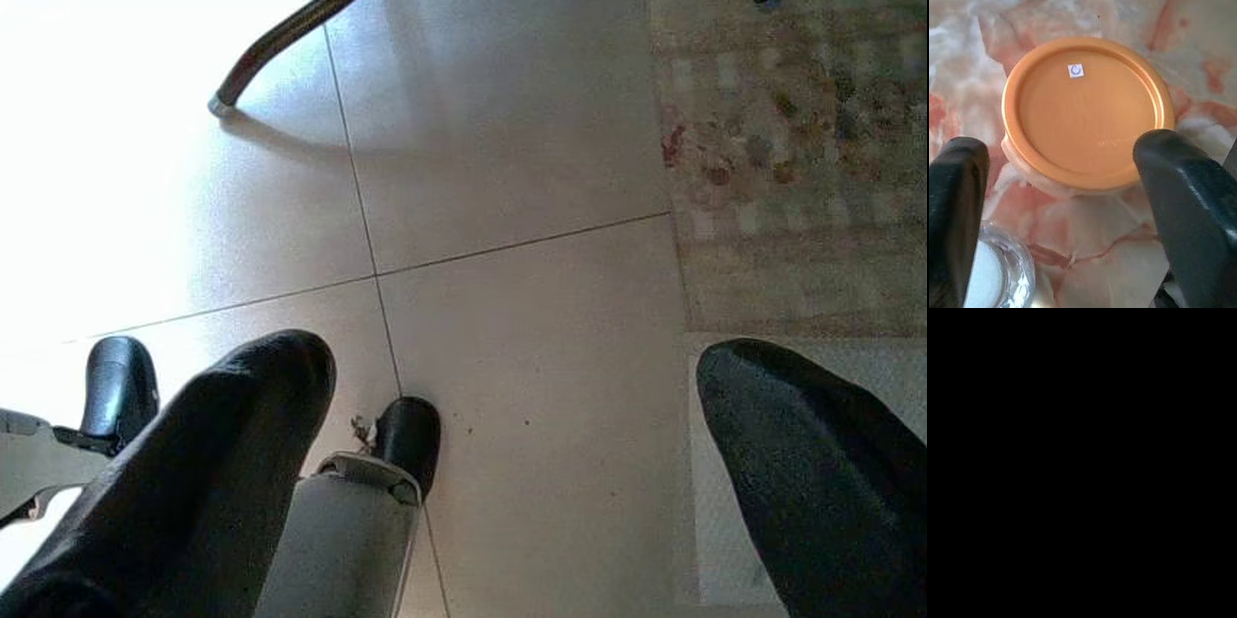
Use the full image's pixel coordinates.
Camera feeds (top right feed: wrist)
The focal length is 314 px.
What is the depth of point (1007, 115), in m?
0.211
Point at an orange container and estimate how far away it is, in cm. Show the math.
Location: (1087, 111)
Edges: (1002, 117), (1174, 117)
Apparent span = 1174 − 1002 = 172 px
True span ≈ 12.1 cm
Distance from the camera = focal length × true span / apparent span = 314 × 12.1 / 172 = 22.1 cm
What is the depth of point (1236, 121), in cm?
28.6
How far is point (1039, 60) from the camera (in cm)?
23.1
